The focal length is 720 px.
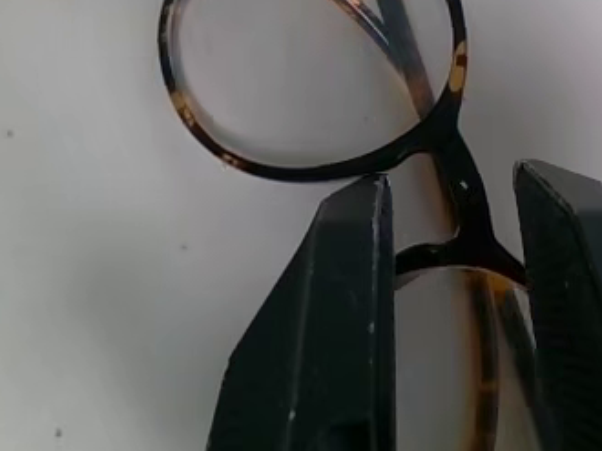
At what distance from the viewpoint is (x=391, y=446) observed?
0.224 feet

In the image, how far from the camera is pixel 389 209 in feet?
0.287

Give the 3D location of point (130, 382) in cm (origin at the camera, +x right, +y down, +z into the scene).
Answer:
(-2.5, 2.3, 11.2)

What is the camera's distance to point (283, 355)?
2.68 inches

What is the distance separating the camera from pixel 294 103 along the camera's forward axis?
12.7cm

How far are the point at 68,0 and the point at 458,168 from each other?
0.237 ft

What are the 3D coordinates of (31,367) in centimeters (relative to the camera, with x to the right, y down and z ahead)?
(-3.8, 2.0, 10.9)

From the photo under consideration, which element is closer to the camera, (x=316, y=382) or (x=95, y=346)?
(x=316, y=382)

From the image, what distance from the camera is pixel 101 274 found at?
0.114 metres

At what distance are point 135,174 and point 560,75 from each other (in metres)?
0.087

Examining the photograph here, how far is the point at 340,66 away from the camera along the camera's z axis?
0.131 meters

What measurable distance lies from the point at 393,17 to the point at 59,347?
8.2cm

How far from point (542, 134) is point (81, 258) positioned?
0.287 ft

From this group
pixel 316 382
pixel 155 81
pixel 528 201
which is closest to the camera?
pixel 316 382

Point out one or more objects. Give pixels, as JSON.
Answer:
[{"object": "glasses", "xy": [444, 187]}]

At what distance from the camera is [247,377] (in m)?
0.068

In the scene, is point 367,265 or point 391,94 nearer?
point 367,265

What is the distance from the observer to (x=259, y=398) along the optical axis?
0.215ft
